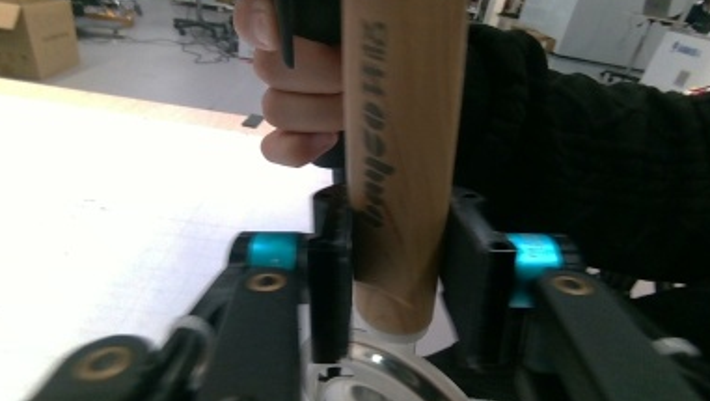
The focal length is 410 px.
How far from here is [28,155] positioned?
15.27 inches

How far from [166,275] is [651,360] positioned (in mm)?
294

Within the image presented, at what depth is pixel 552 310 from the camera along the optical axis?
6.3cm

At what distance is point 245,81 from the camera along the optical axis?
2.636m

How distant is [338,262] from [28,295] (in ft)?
0.901

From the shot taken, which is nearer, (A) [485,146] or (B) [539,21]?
(A) [485,146]

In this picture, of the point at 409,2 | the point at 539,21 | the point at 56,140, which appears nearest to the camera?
the point at 409,2

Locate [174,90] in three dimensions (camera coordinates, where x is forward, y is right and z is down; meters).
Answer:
(2.304, -1.035, -0.630)

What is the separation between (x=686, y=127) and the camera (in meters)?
0.271

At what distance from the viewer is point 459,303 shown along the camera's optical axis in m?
0.084

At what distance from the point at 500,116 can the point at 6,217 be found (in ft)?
1.215

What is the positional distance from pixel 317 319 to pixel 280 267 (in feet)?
0.048

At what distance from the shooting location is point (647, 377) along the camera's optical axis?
0.165 ft

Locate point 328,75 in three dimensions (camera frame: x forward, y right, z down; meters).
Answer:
(0.158, -0.010, -0.049)

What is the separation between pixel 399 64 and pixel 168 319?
243mm

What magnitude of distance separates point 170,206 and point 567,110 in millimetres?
323

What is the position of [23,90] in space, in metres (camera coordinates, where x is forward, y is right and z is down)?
(0.525, -0.435, -0.144)

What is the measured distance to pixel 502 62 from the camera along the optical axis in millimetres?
235

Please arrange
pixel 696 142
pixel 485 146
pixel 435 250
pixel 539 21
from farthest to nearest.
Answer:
pixel 539 21
pixel 696 142
pixel 485 146
pixel 435 250

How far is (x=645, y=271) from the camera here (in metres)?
0.293

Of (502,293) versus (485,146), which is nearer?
(502,293)

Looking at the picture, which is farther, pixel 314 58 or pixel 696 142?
pixel 696 142

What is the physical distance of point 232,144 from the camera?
1.568 ft
